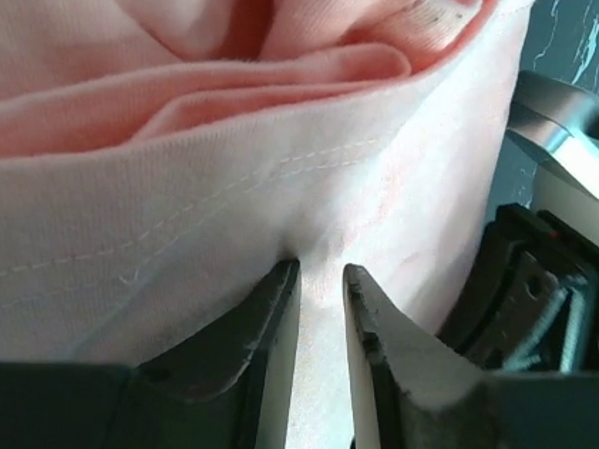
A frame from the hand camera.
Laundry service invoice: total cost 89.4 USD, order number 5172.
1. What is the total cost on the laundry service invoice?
The total cost on the invoice is 89.4 USD.
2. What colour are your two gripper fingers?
Black
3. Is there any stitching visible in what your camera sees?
Yes, there are lines of stitching visible.
4. The pink cloth at (151,24), left or right of the fingertips, and how much?
Left: 1.0 in.
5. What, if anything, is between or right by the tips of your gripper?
Pale pink fabric is right by the gripper's tips, though it isn't clear whether they are touching it.
